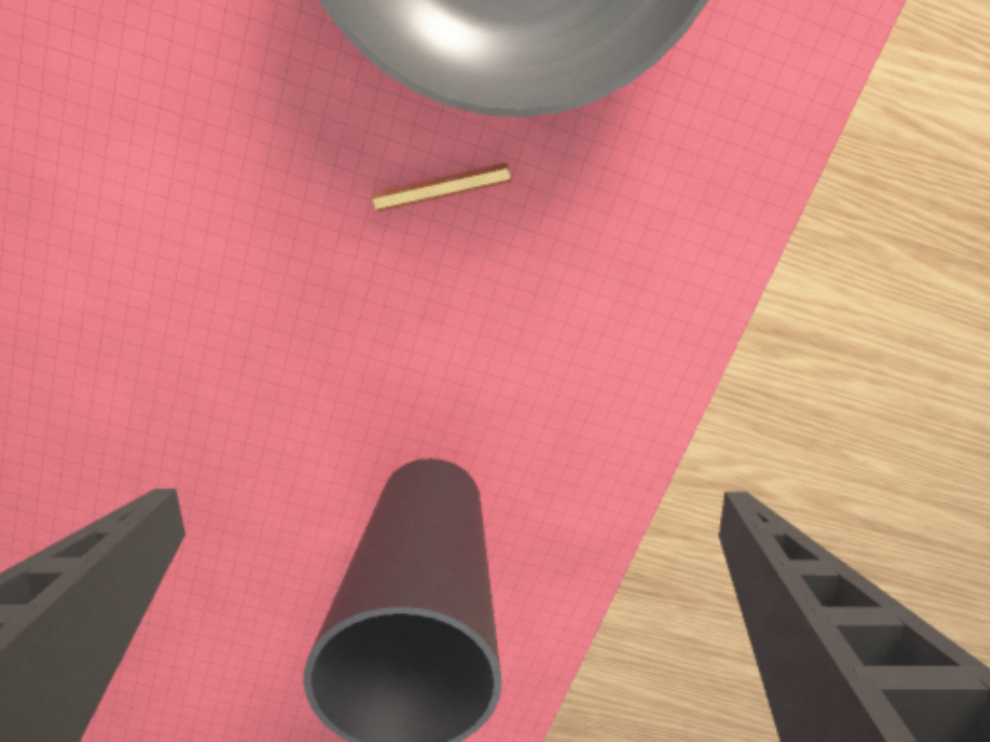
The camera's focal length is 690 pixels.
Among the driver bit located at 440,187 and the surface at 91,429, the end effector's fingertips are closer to the driver bit located at 440,187.
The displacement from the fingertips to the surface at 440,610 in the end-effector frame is 1.9 centimetres to the left, 12.6 centimetres down and 10.6 centimetres forward.
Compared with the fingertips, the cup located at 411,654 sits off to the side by 3.9 centimetres to the left.
